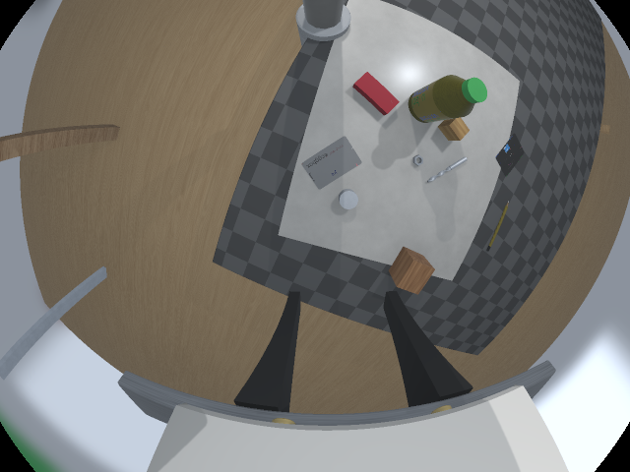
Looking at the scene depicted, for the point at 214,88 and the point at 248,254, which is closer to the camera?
the point at 248,254

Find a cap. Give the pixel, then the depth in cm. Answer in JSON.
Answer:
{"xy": [347, 199], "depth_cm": 36.0}

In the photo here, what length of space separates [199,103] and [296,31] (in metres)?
0.72

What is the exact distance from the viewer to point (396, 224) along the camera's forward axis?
396mm

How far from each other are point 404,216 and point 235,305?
5.182 feet

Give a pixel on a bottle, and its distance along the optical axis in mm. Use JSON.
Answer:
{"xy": [447, 98], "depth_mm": 209}

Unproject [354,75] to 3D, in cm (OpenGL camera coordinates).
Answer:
(6.5, 26.1, -30.2)

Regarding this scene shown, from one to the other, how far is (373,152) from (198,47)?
4.815 feet

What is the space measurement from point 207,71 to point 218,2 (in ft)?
1.83

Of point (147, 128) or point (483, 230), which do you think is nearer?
point (483, 230)

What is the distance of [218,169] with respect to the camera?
1.26 metres

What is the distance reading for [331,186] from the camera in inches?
14.74

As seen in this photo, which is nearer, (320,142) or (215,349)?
(320,142)

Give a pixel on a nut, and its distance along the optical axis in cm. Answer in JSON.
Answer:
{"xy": [420, 160], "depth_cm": 34.6}

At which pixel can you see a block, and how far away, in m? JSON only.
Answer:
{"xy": [375, 93], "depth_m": 0.294}

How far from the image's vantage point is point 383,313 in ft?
1.55

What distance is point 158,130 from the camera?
1153mm

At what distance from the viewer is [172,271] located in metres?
1.55

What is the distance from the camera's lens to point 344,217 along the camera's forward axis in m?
0.39

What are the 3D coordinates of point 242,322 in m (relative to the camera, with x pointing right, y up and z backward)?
(-0.591, -0.703, -1.705)

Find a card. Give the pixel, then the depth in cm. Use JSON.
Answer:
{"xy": [332, 162], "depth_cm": 35.9}

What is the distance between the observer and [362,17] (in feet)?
0.84
